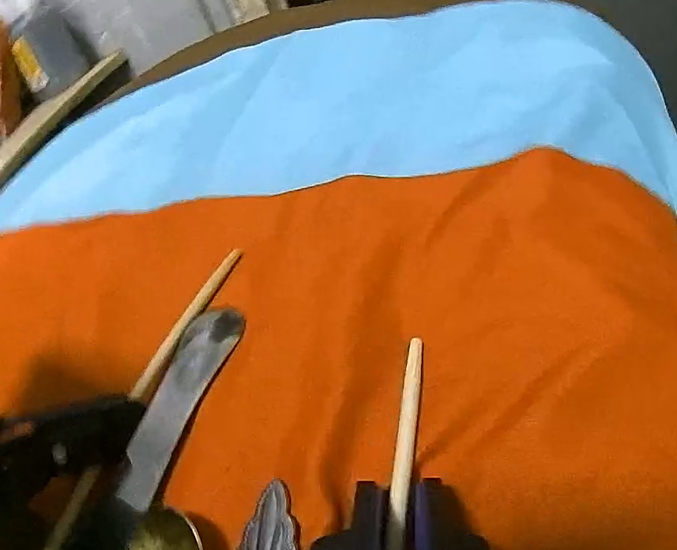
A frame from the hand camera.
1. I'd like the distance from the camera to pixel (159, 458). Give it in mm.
Close to 138 mm.
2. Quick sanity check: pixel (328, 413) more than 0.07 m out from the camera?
yes
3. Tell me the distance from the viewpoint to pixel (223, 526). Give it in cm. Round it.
About 12 cm.
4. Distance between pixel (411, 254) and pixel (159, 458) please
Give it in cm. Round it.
Looks like 11 cm.
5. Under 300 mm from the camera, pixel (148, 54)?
no
